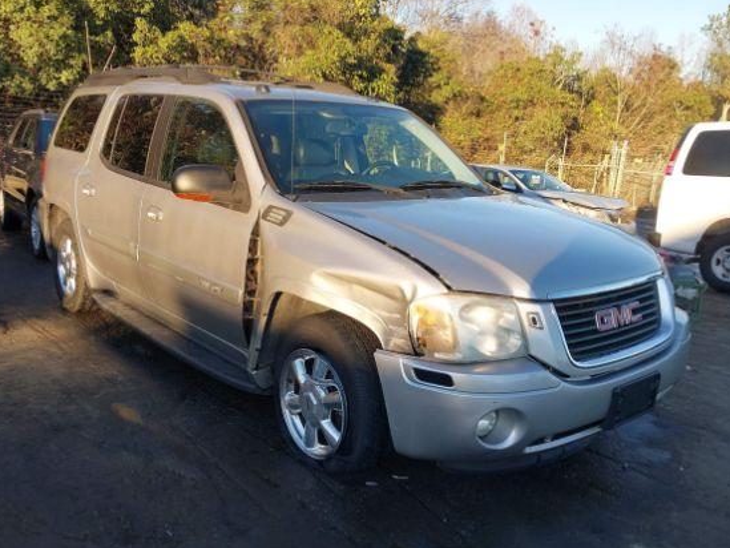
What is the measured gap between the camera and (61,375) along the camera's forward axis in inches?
180

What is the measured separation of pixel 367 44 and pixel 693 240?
11881mm

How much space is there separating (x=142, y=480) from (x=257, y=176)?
63.4 inches

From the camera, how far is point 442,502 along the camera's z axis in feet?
10.6

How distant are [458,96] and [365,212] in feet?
72.8

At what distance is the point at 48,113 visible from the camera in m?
9.11

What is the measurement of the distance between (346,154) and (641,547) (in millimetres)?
2516

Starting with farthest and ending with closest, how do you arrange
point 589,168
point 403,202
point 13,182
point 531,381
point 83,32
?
point 589,168 → point 83,32 → point 13,182 → point 403,202 → point 531,381

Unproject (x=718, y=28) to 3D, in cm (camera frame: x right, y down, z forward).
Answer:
(2027, -1406, 4063)

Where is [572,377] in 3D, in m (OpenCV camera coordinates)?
(0.86, 0.43, 2.91)

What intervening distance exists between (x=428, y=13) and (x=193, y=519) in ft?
114

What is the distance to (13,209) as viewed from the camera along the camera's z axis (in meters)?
9.31

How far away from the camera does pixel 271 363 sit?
3.62m

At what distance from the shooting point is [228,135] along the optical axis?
3.97 m

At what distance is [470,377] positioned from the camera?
2.74 meters

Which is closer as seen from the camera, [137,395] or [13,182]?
[137,395]

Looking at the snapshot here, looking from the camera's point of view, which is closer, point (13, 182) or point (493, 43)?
point (13, 182)

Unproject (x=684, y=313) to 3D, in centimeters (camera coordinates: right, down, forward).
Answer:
(177, 22, 393)

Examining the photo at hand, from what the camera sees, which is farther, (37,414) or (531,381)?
(37,414)

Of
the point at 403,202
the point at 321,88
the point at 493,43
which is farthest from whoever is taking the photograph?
the point at 493,43

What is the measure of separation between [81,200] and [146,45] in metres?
12.7

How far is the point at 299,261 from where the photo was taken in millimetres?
3291

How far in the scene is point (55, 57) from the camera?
618 inches
